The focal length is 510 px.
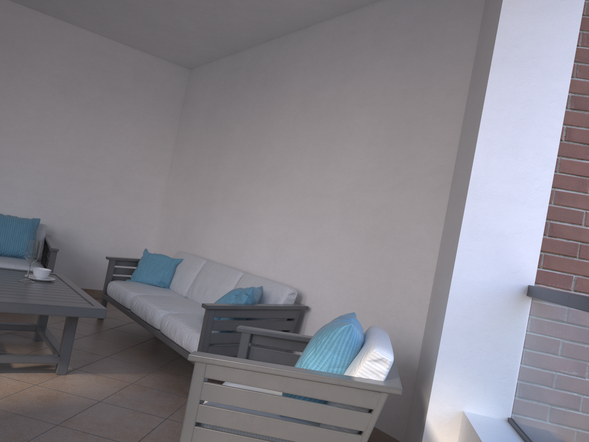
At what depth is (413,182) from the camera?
10.3 ft

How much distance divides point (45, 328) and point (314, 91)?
2726 mm

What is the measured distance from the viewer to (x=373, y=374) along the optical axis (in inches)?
75.3

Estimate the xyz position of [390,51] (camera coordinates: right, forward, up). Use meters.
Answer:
(0.66, 3.49, 1.16)

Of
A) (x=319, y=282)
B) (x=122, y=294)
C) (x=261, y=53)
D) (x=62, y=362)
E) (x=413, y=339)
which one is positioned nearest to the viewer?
(x=413, y=339)

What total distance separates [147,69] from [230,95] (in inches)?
53.1

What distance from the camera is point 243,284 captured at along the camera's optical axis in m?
4.03

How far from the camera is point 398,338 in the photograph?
301cm

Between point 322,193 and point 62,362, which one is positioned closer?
point 62,362

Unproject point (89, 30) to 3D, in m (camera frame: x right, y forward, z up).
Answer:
(-2.22, 5.53, 2.07)

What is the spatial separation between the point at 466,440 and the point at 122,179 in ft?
16.0

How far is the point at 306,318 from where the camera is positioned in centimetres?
370

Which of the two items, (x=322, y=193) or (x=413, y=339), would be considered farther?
(x=322, y=193)

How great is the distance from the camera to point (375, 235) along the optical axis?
330 cm

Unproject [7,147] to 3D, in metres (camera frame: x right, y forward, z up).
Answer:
(-2.93, 5.21, 0.75)

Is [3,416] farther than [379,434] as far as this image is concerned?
No

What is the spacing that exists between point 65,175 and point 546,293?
5.02 meters

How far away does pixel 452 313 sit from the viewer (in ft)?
7.52

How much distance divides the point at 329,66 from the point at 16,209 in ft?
11.8

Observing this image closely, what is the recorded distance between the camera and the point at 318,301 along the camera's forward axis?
363cm

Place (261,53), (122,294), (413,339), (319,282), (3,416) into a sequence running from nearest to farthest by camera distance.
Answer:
(3,416) < (413,339) < (319,282) < (122,294) < (261,53)

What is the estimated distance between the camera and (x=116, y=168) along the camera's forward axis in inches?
231

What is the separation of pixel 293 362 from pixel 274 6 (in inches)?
112
